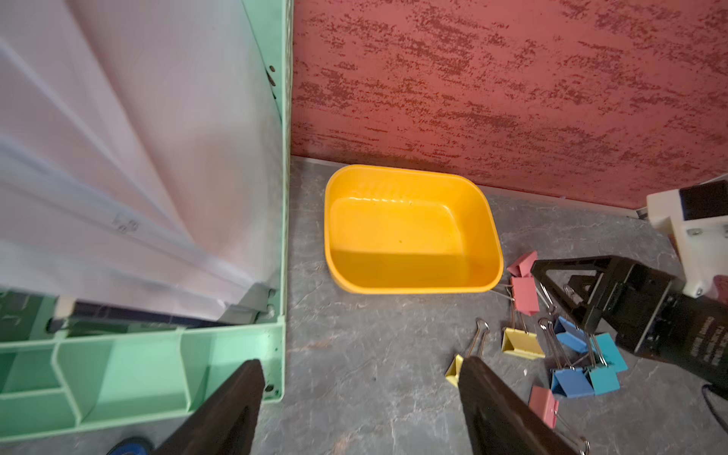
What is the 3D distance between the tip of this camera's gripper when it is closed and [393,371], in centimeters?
26.0

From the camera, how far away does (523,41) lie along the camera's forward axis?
0.273m

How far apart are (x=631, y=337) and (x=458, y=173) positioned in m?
0.326

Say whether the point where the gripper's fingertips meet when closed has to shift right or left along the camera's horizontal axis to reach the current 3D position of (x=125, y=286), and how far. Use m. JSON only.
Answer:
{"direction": "left", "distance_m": 0.130}

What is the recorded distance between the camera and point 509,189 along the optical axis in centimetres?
51.9

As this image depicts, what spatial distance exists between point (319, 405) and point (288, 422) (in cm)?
3.5

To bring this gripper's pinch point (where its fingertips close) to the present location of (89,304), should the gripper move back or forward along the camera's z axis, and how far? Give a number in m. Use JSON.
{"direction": "forward", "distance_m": 0.034}

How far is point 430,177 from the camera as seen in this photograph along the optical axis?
381mm

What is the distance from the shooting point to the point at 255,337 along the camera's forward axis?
0.296 meters

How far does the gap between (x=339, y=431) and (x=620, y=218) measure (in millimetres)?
670

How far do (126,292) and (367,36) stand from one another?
0.291 meters

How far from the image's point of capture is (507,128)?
1.260 ft

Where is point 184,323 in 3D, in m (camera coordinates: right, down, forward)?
(-0.137, 0.072, 0.198)

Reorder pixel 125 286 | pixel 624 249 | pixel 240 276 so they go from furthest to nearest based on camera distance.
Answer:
1. pixel 624 249
2. pixel 240 276
3. pixel 125 286

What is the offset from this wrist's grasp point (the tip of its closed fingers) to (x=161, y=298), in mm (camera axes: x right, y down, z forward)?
(-129, -6, 69)

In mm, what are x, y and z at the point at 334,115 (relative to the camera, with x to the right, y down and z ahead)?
(-38, -145, 358)

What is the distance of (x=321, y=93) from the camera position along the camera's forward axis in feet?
1.081

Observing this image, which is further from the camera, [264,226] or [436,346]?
[436,346]

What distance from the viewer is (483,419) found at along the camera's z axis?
0.260 ft

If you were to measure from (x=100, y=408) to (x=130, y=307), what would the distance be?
6.40 inches

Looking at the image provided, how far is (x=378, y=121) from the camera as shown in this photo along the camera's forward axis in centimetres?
37.0

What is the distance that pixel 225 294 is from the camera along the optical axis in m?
0.224

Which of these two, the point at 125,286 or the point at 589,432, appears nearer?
the point at 125,286

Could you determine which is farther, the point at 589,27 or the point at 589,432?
the point at 589,432

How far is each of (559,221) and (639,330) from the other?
347 mm

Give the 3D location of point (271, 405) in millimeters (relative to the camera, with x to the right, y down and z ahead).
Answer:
(-98, 186, 279)

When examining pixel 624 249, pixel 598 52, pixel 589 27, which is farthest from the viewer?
pixel 624 249
